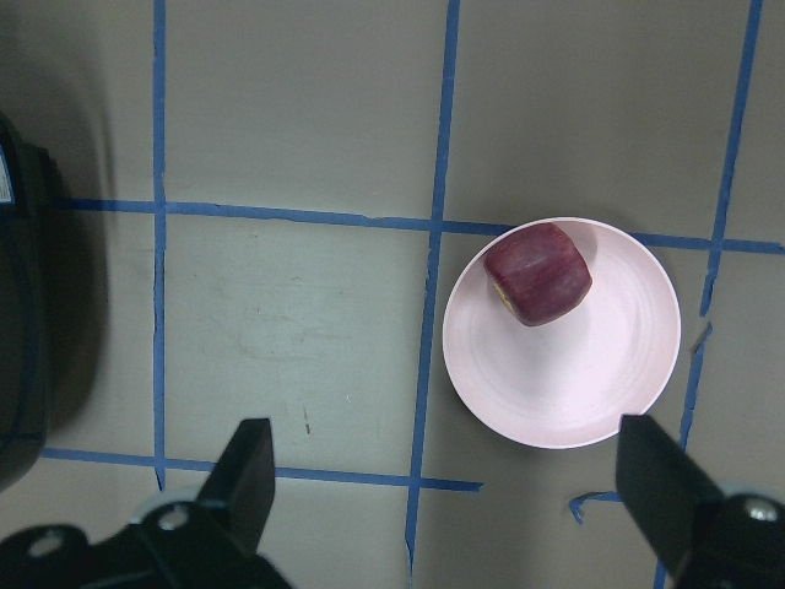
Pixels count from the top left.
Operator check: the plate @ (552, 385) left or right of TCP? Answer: Right
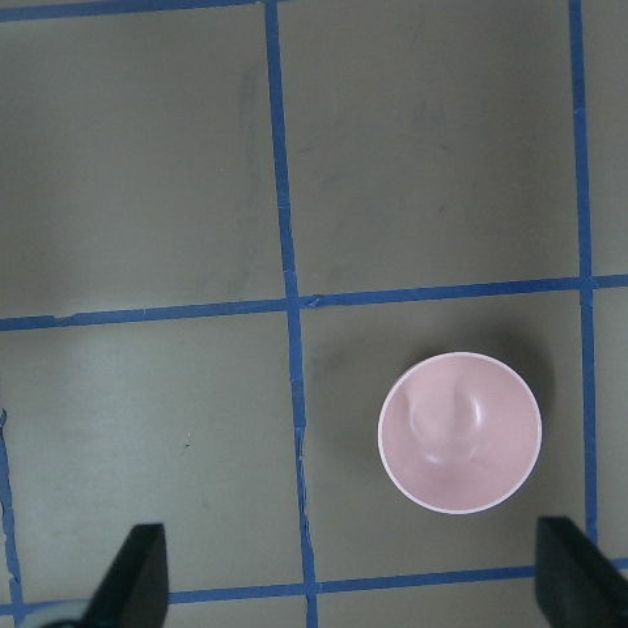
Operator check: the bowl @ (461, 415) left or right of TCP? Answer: Right
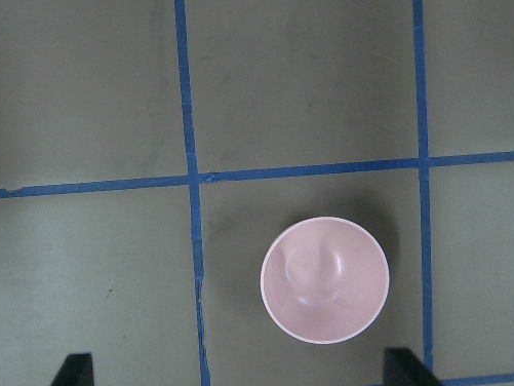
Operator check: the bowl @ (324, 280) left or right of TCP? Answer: Right
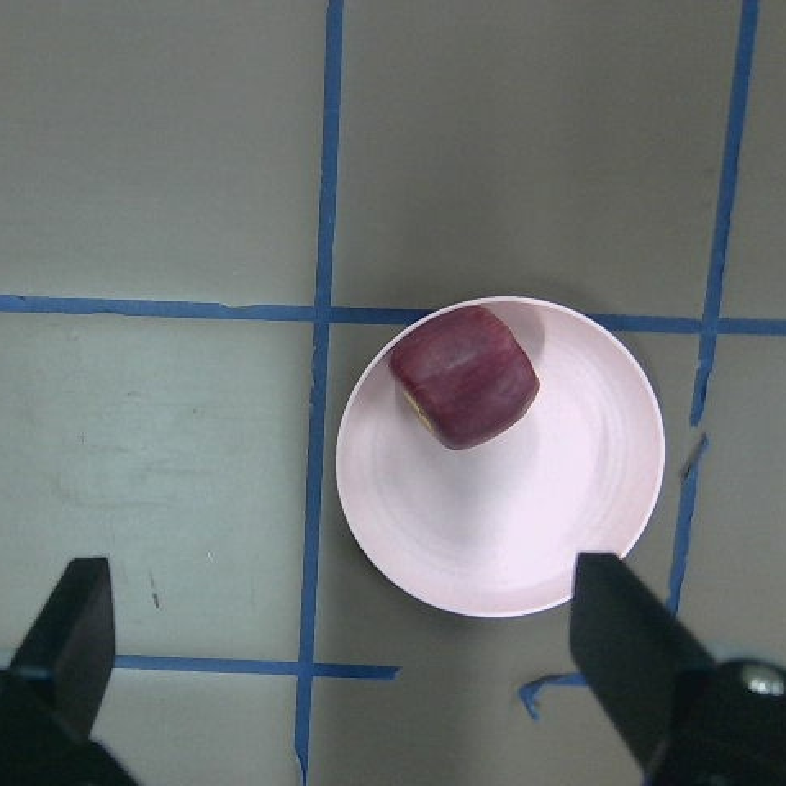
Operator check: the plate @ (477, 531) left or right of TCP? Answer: Right
